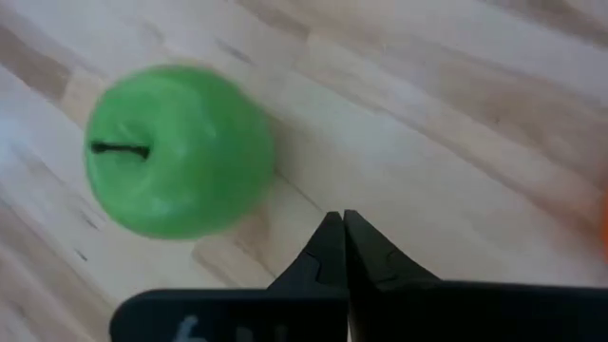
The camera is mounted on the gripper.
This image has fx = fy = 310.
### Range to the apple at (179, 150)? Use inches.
4.4 in

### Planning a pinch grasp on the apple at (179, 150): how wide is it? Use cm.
7.9 cm

